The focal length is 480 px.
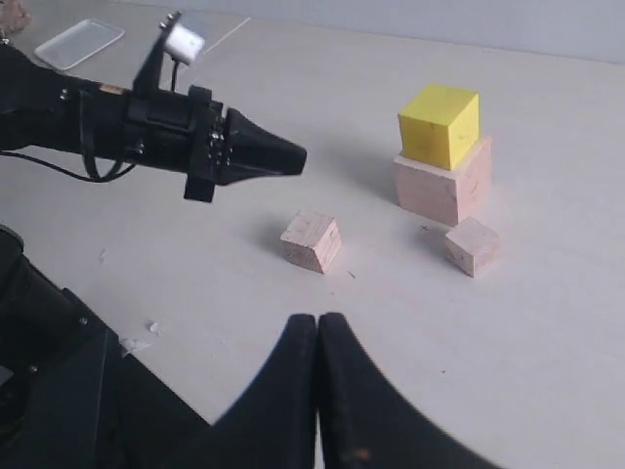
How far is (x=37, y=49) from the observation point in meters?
1.34

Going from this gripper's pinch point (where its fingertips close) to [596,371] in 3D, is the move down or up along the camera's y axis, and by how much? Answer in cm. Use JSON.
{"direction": "down", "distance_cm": 10.2}

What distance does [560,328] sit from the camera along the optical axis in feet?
1.50

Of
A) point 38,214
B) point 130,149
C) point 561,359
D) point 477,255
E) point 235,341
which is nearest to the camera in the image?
point 130,149

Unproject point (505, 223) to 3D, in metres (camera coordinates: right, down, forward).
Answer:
(0.223, 0.008, 0.554)

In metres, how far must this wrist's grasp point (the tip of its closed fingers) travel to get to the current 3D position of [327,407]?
0.03

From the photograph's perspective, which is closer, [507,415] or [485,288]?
[507,415]

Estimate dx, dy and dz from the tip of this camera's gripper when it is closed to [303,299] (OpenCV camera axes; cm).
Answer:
(-1.1, 6.3, 43.7)

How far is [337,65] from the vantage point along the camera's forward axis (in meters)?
0.89

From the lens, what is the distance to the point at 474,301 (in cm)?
49.9

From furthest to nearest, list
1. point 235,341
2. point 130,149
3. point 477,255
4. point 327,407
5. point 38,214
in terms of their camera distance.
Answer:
point 38,214, point 235,341, point 477,255, point 130,149, point 327,407

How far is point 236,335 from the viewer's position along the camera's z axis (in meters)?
0.55

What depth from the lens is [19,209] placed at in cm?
84.2

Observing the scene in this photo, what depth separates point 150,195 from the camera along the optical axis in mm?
771

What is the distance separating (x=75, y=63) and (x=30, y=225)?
0.59 meters

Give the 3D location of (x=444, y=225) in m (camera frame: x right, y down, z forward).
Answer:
(0.160, 0.011, 0.576)

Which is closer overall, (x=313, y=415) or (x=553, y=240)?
(x=313, y=415)

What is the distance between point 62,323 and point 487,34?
29.23 inches

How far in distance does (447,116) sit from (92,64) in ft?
3.29

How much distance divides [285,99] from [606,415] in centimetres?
66.1

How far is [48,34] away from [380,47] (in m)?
1.05

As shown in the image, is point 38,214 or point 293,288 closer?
point 293,288

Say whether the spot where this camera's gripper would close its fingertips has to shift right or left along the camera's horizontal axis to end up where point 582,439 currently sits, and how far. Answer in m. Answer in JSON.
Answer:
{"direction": "right", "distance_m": 0.218}

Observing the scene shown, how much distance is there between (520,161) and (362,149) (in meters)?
0.21

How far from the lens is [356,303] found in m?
0.53

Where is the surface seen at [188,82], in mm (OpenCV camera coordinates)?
(-252, -275, 998)

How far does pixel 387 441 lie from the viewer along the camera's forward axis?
6.7 cm
